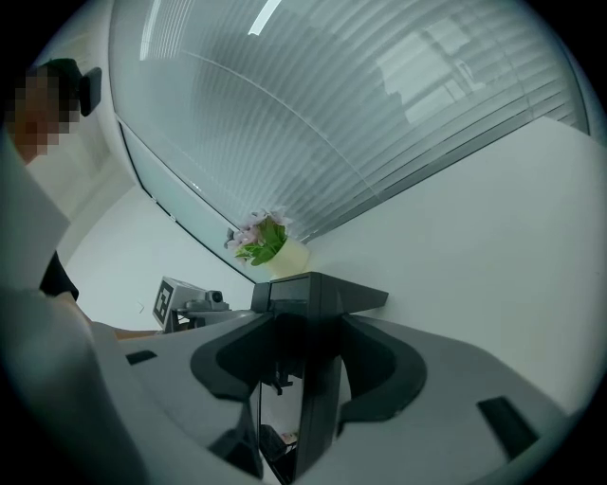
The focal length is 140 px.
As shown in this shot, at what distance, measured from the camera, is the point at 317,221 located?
439 mm

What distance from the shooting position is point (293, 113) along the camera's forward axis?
9.13 inches

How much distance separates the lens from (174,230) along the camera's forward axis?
3.710 ft

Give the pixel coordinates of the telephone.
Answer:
[317,289]

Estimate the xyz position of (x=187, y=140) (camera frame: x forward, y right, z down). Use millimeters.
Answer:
(357, -417, -357)

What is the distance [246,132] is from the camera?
0.966 ft

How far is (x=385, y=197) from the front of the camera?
11.58 inches

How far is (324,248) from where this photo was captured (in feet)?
1.196

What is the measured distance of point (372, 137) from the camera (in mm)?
218

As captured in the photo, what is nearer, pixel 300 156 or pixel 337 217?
pixel 300 156

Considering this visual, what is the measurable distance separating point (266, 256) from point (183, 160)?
1.818ft

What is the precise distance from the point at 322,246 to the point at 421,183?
272 millimetres

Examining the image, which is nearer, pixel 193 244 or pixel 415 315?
pixel 415 315

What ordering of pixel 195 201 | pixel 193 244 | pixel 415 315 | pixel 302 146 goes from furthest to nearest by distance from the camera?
1. pixel 193 244
2. pixel 195 201
3. pixel 302 146
4. pixel 415 315

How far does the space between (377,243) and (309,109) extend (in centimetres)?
28.3

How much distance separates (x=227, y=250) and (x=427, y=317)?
118.3cm

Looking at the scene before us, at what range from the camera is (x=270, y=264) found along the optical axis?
36.4 cm

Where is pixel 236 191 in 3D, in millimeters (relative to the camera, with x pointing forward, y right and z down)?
(475, -248, -180)
